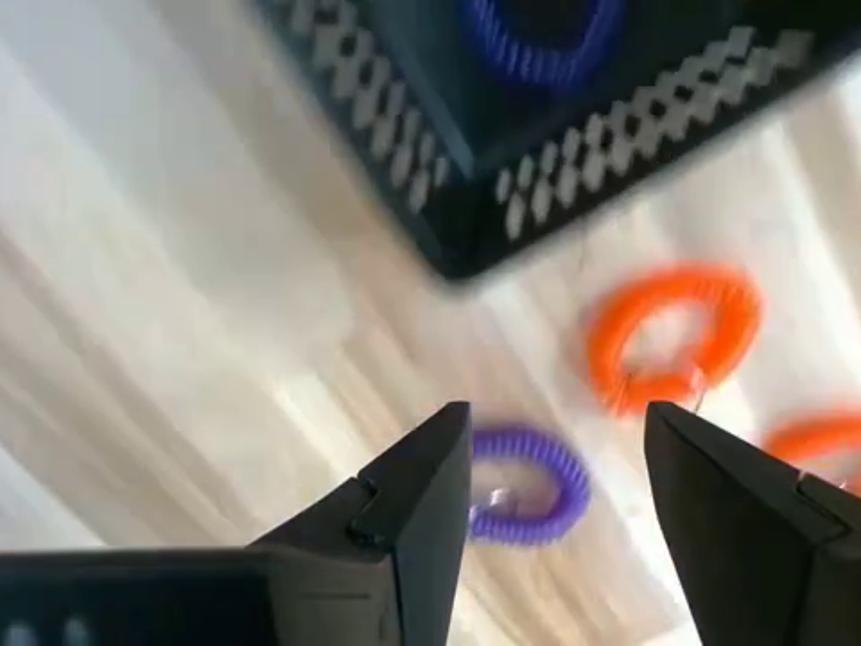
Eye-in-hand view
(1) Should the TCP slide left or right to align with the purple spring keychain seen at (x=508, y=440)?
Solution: left
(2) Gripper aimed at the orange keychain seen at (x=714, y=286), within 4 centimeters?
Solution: no
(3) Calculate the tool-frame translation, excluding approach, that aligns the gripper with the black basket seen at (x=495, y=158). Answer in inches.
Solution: left by 0.6 inches and up by 1.6 inches
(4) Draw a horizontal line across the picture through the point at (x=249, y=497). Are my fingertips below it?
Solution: no
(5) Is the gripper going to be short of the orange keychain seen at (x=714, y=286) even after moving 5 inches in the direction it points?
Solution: no
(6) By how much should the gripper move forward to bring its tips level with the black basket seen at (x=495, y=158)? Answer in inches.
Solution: about 2.9 inches
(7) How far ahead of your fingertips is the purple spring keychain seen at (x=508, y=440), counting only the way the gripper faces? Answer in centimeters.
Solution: about 7.5 centimeters
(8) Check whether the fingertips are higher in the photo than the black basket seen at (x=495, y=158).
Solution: no
